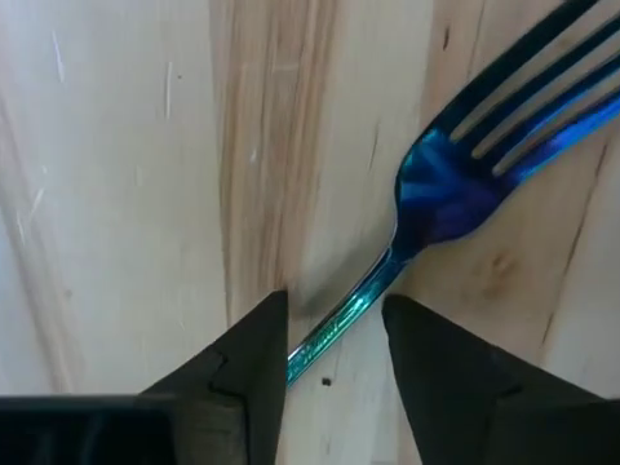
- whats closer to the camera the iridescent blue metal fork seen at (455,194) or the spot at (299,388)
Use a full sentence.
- Of the iridescent blue metal fork seen at (455,194) and the spot at (299,388), the shallower in depth is the iridescent blue metal fork seen at (455,194).
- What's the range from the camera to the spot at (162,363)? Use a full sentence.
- The distance from the camera to the spot at (162,363) is 11.5 centimeters.
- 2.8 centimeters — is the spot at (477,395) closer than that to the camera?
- no
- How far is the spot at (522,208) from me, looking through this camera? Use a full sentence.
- The camera's distance to the spot at (522,208) comes out to 9.1 centimeters.
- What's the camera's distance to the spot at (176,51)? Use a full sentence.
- The spot at (176,51) has a depth from the camera of 8.1 centimeters.
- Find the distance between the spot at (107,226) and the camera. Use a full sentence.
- The spot at (107,226) has a depth from the camera of 9.8 centimeters.
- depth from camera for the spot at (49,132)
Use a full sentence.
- Looking through the camera, the spot at (49,132) is about 9.0 centimeters away.
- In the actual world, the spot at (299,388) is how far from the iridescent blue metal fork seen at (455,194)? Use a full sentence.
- The 3D distance between the spot at (299,388) and the iridescent blue metal fork seen at (455,194) comes to 6.7 centimeters.
